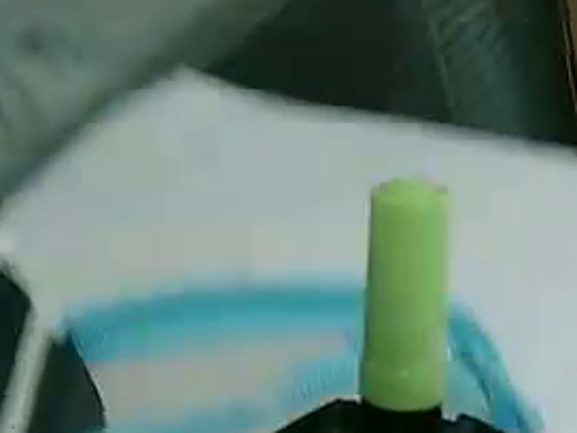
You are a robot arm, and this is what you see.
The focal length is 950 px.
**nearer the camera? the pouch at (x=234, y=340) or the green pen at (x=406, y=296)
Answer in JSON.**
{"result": "green pen"}

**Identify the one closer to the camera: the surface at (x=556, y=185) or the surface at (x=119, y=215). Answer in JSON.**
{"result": "surface at (x=556, y=185)"}

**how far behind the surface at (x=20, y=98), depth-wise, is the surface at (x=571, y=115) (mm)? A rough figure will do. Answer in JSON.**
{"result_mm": 591}

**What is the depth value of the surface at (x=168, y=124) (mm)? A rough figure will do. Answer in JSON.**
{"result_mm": 788}

